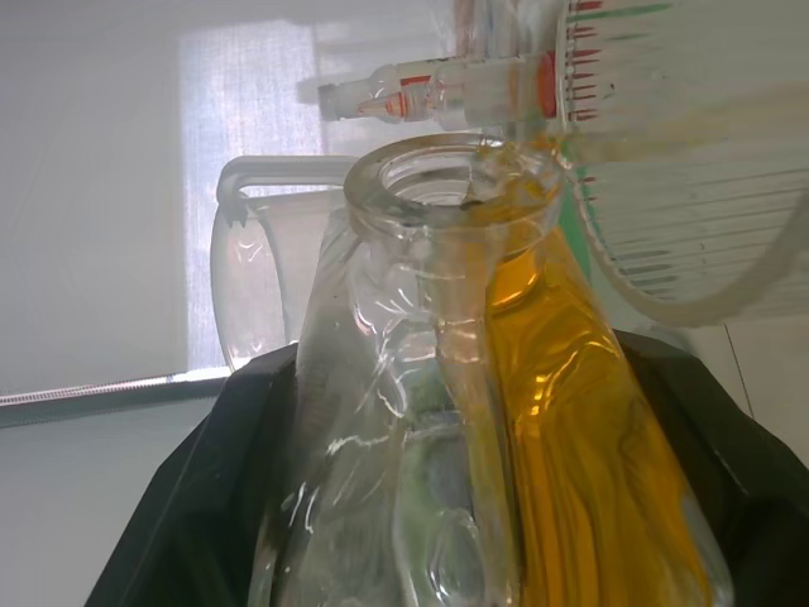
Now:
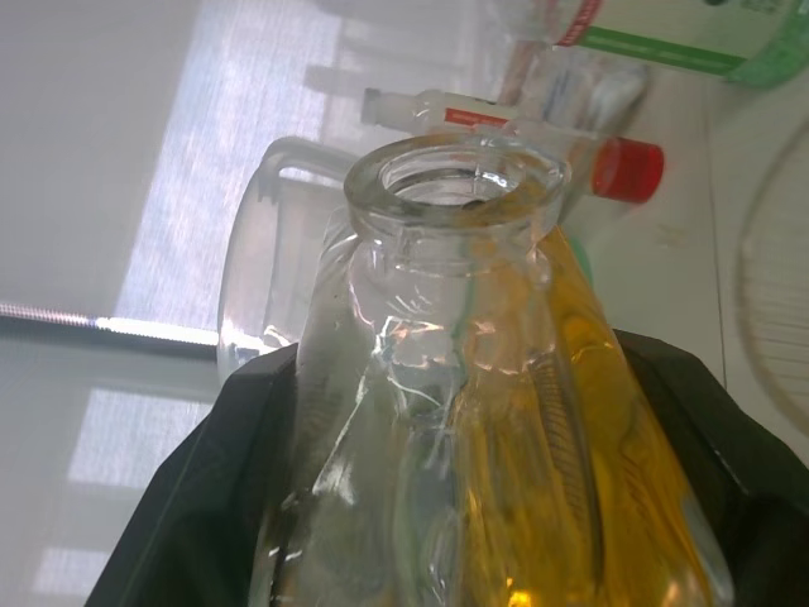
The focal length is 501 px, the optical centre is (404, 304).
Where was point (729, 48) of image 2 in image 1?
out of view
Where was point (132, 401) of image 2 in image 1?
hidden
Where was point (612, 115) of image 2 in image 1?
[543, 32]
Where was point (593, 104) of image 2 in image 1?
[522, 27]
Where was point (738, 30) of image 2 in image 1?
out of view
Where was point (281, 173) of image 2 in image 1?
[241, 193]
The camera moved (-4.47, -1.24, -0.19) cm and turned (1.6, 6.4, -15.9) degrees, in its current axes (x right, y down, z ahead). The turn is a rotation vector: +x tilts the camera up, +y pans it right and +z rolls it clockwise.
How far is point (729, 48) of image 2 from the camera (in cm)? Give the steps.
Match in image 1: out of view, so can't triangulate
Depth: about 20.3 cm
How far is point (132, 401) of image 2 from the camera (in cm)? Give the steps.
Match in image 1: hidden, so can't triangulate
Depth: about 73.1 cm
